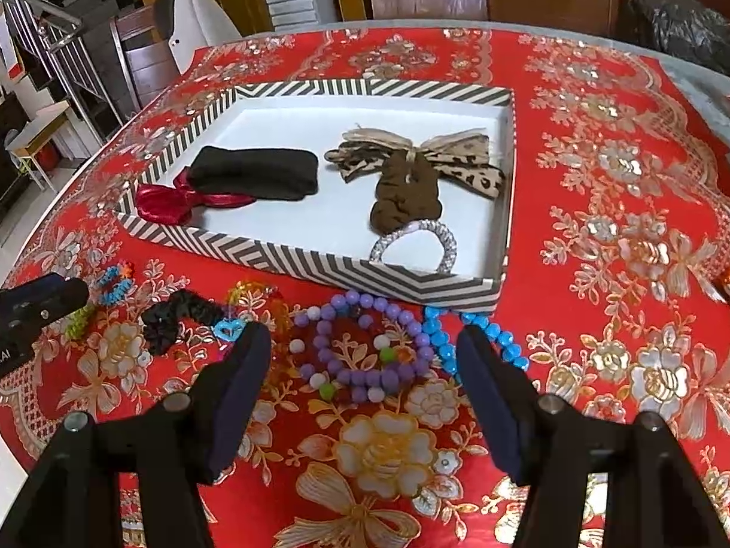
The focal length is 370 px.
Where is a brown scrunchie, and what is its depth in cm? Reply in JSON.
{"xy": [407, 189], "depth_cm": 25.5}
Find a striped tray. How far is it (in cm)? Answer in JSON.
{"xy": [454, 291], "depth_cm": 19.3}
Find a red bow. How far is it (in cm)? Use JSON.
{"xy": [165, 205], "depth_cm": 25.7}
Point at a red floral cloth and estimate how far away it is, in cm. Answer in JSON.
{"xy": [388, 502], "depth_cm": 15.0}
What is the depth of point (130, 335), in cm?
24.0
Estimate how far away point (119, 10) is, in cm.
246.3
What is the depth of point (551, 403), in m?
0.072
